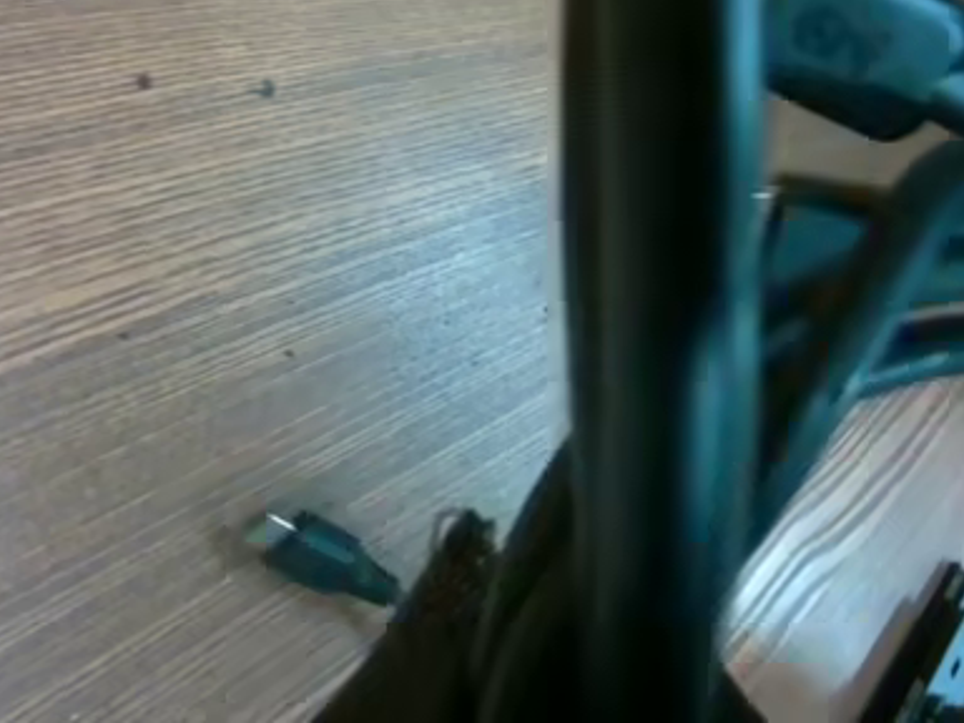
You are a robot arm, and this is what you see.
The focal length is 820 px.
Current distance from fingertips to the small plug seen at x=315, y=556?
approx. 0.183 m
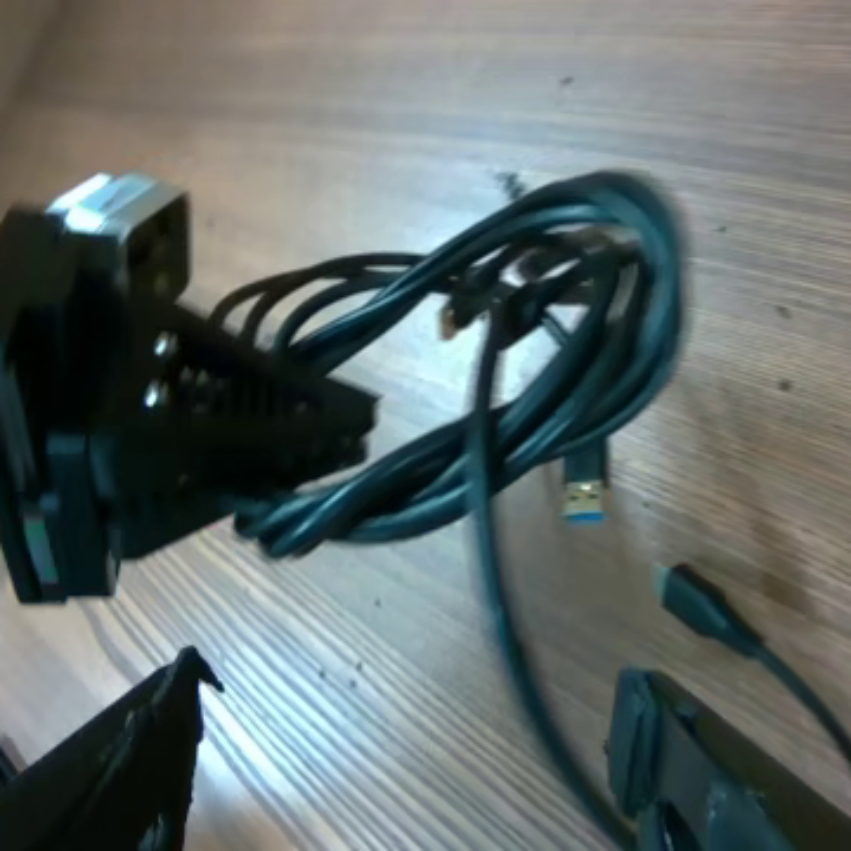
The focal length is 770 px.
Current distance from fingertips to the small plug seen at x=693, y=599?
approx. 0.248 m
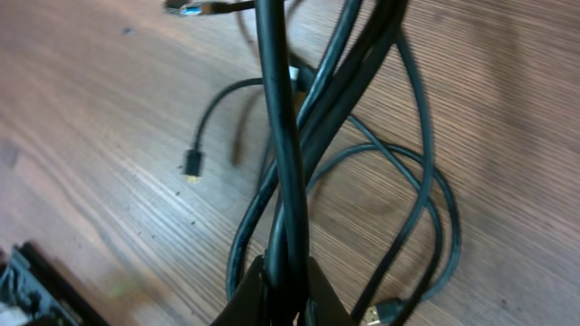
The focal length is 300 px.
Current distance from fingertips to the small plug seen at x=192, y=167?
approx. 0.216 m
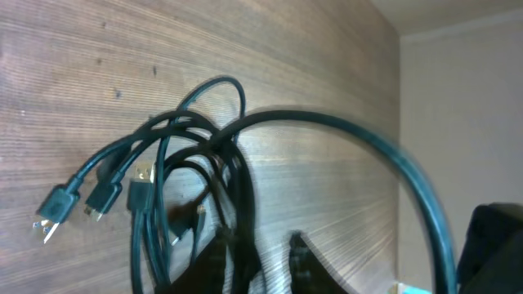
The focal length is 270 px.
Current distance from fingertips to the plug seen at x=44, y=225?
approx. 0.181 m
